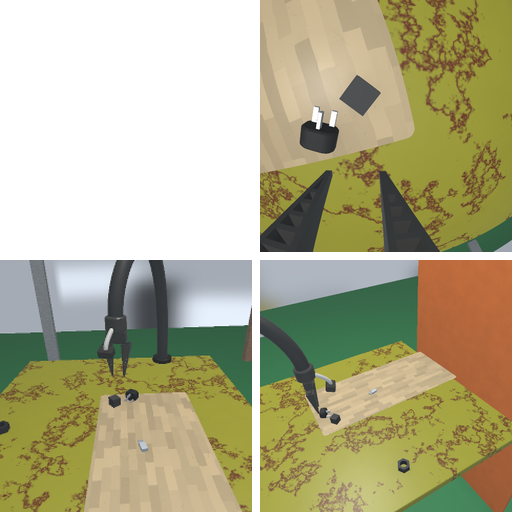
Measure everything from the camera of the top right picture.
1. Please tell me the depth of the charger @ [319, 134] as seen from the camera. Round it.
~15 centimeters
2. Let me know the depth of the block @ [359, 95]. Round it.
~14 centimeters
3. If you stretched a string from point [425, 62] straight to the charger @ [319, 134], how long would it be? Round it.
~14 centimeters
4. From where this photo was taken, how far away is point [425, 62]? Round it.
~17 centimeters
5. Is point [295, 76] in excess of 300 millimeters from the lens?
No
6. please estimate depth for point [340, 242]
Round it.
~25 centimeters
